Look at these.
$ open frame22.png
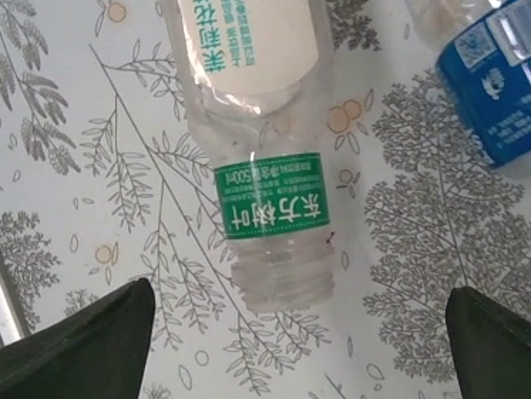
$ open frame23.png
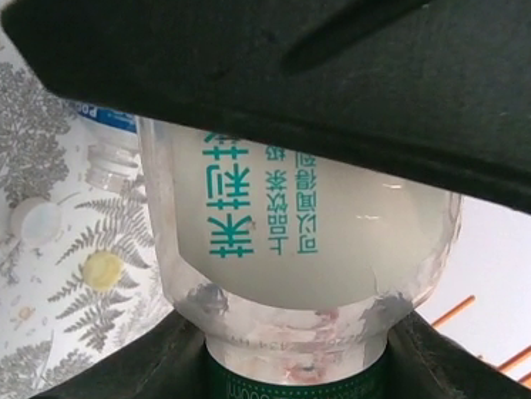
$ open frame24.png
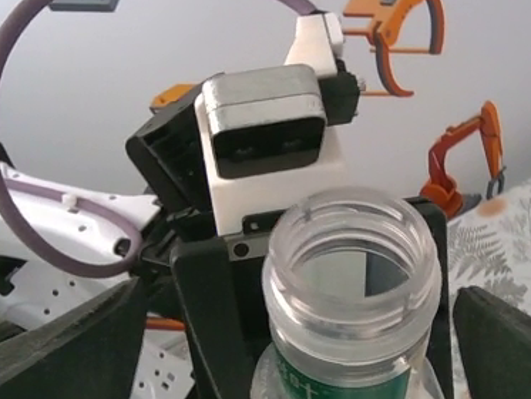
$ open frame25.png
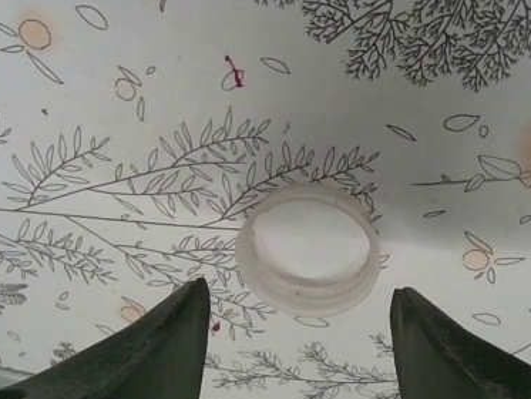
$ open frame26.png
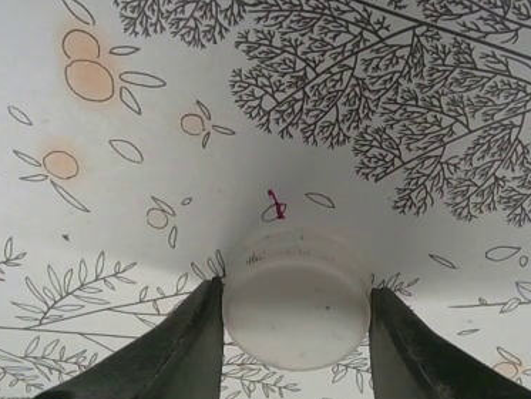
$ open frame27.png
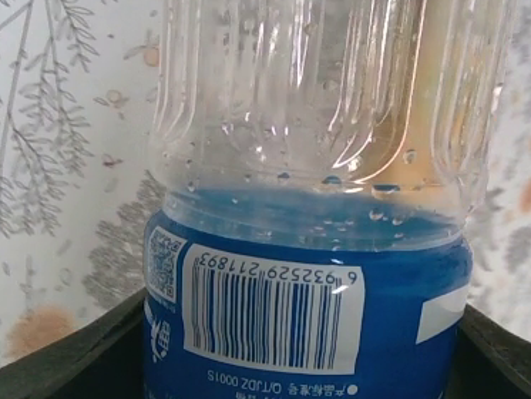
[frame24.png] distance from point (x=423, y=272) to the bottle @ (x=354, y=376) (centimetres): 3.3
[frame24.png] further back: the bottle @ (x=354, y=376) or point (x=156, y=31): point (x=156, y=31)
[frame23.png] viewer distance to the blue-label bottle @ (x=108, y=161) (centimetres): 36.4
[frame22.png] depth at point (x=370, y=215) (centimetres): 23.6
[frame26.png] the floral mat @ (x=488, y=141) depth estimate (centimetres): 12.6
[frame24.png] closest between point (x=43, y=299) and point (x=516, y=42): point (x=43, y=299)
